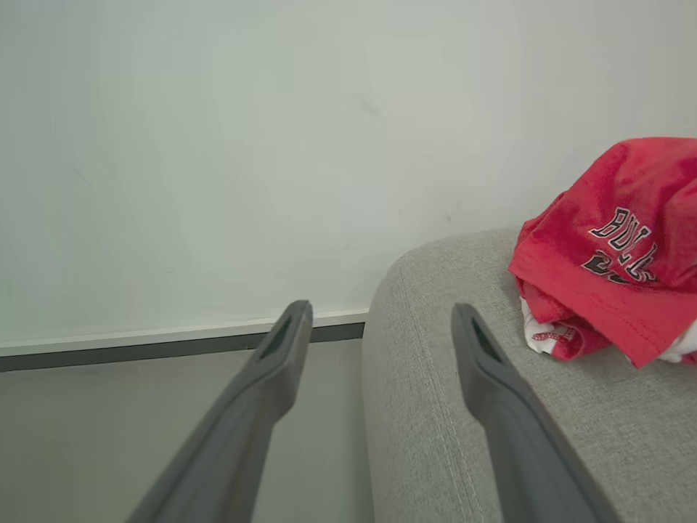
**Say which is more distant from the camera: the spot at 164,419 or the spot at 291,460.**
The spot at 164,419, it's more distant.

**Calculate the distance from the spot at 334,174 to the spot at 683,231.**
I'd say 0.454 m.

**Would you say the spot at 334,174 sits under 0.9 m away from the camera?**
yes

